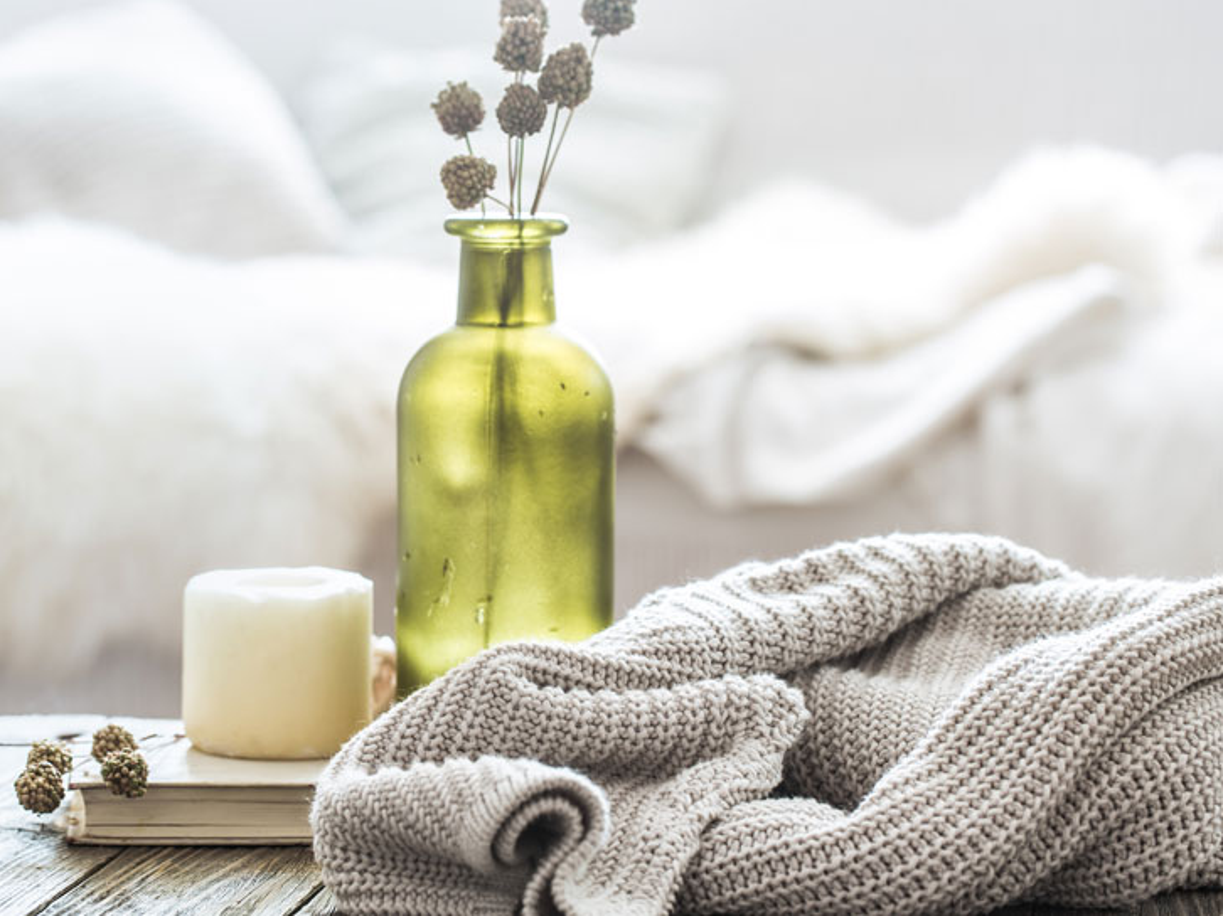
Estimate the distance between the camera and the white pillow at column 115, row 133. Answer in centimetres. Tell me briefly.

About 264cm from the camera.

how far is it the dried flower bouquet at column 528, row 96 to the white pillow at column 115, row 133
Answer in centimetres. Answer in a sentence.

They're about 151cm apart.

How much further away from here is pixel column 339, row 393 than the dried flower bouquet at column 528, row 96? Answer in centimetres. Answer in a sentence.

Pixel column 339, row 393 sits 79cm further back.

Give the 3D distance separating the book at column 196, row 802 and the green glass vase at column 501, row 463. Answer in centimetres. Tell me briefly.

Best guess: 19cm.

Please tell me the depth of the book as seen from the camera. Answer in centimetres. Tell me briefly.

114cm from the camera.

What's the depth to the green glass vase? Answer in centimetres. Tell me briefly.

Roughly 119cm.

